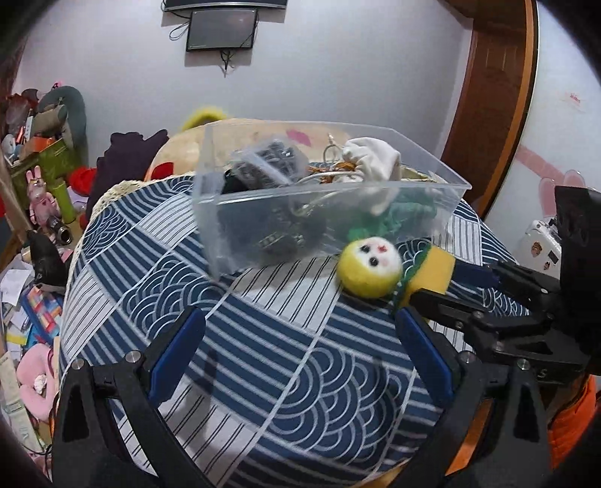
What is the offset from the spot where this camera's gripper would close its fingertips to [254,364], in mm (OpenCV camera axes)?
(-28, 41, -3)

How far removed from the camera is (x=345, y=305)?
0.163 meters

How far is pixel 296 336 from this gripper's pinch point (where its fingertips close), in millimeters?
30

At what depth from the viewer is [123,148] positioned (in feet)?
1.664

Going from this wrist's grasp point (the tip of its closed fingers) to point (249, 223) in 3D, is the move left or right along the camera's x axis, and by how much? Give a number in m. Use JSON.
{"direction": "left", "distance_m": 0.032}

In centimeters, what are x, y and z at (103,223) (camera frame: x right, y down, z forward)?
(-23.6, -2.3, 20.1)

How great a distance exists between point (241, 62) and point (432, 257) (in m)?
1.484

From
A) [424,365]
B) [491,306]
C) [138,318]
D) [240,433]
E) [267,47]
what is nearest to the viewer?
[424,365]

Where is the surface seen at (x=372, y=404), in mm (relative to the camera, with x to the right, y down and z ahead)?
(44, 99, 111)

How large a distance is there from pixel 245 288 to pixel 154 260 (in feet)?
0.298

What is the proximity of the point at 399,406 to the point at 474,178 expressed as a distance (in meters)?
2.183

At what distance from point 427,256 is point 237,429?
0.173 m

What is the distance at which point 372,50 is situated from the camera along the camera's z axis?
115.6 centimetres

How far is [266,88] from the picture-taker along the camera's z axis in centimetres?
120.9

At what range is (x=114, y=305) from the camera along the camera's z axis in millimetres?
138

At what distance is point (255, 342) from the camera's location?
0.456 ft

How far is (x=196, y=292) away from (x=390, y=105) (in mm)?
1930

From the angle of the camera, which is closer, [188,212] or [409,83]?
[188,212]

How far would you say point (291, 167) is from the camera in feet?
0.531

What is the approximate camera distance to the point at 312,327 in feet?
0.491

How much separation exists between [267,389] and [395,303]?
10.6cm

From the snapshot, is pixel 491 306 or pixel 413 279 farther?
pixel 491 306

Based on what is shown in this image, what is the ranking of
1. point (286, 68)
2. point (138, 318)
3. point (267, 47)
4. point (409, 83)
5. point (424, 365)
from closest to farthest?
point (424, 365) < point (138, 318) < point (267, 47) < point (286, 68) < point (409, 83)

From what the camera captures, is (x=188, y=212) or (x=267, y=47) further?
(x=267, y=47)

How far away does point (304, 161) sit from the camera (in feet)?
0.549

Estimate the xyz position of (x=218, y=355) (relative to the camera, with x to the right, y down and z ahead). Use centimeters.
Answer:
(-5.3, 7.2, 12.9)

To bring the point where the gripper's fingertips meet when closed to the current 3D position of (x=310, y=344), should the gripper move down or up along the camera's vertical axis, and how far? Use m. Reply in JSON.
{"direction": "down", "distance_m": 0.032}
